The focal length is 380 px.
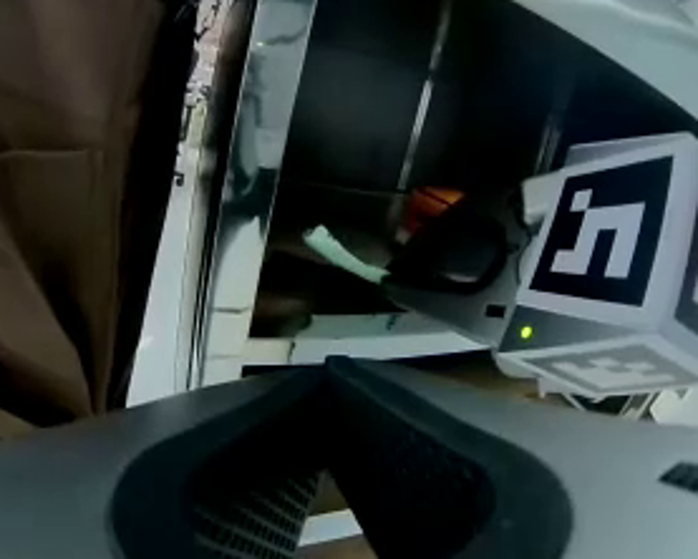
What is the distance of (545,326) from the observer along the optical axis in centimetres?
13.1

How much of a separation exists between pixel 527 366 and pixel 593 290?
0.05m

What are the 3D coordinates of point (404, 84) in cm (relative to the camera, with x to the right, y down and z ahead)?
(10.3, -33.9, 60.6)

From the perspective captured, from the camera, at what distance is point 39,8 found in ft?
0.34

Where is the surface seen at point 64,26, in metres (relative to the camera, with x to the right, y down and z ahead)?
(-0.122, -0.101, 0.111)

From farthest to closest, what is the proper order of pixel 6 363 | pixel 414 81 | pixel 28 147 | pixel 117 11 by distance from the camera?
pixel 414 81 > pixel 6 363 > pixel 28 147 > pixel 117 11

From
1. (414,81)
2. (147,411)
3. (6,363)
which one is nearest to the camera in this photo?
(147,411)

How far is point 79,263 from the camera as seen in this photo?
16.9 cm

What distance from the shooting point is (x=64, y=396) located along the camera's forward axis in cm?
21.6

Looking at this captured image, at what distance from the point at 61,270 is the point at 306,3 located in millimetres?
177

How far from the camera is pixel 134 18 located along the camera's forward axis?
0.12m

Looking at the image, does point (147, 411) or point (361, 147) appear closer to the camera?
point (147, 411)

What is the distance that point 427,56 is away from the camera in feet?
1.95

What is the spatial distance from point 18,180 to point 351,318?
0.23 meters

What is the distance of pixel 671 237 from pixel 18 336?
29.7 cm

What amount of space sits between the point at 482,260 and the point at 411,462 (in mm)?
142

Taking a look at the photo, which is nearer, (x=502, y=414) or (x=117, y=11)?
(x=502, y=414)

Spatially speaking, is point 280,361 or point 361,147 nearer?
point 280,361

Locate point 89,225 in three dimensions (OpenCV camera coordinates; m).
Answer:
(-0.125, -0.021, 0.159)

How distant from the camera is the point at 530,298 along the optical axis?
5.59 inches

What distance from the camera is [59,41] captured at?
0.372 feet

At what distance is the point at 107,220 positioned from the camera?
6.34 inches

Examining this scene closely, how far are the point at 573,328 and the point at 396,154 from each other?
604mm
